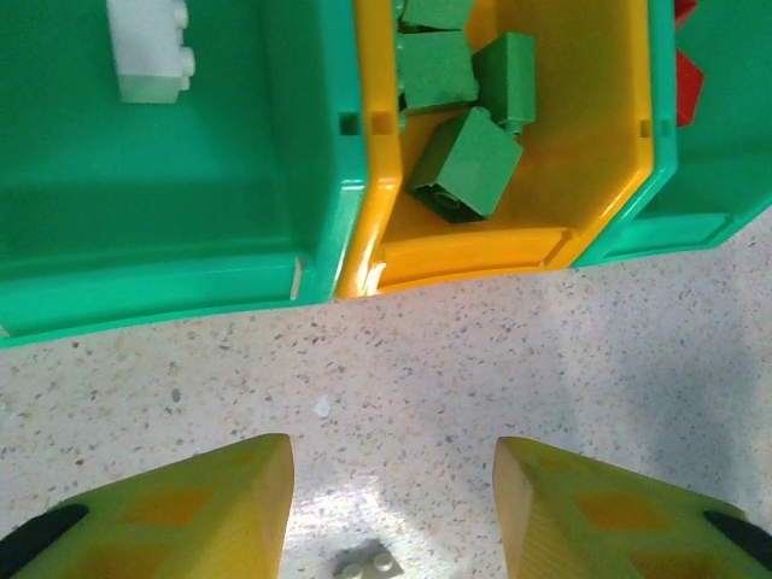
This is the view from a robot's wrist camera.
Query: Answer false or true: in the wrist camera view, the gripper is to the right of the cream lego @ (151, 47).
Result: True.
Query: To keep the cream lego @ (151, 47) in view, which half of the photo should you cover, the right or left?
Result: Right.
